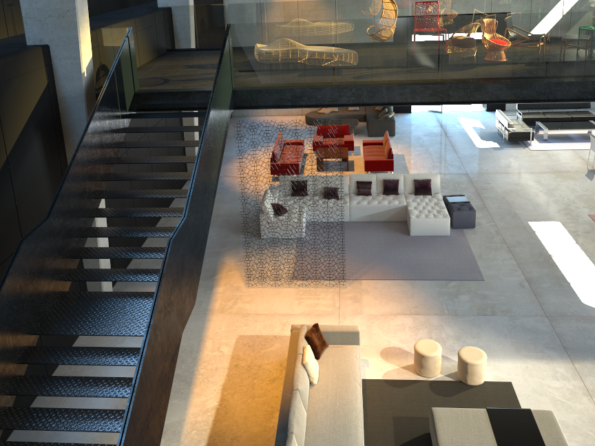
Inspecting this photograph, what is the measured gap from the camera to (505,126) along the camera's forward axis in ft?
62.9

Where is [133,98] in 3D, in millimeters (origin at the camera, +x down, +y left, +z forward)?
(-2149, 2846, 10241)

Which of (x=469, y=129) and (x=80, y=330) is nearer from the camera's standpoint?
(x=80, y=330)

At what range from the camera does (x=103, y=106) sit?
901 cm

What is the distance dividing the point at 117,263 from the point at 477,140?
40.7ft

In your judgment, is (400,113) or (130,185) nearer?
(130,185)

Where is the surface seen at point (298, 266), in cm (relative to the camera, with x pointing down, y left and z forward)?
(84, -2, 1242)

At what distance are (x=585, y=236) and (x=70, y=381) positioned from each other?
10.7 metres

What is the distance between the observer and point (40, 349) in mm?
7271

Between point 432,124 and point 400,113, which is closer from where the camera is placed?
point 432,124

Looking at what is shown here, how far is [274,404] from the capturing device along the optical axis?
892 cm

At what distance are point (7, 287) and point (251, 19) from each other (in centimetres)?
2590

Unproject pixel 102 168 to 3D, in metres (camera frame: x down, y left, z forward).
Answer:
(-0.82, 2.94, 9.06)

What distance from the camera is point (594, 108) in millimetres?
22277

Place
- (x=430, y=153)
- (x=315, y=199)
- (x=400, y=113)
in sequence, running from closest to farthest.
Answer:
(x=315, y=199) < (x=430, y=153) < (x=400, y=113)

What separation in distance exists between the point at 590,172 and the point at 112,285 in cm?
1265

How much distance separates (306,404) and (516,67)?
8.22 m

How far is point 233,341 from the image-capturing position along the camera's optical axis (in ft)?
33.7

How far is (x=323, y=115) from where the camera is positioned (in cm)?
2192

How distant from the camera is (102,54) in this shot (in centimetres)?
2137

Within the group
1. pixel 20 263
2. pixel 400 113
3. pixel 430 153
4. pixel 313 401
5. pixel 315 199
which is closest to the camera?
pixel 20 263

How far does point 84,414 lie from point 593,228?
11115 millimetres

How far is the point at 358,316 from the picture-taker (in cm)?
1077
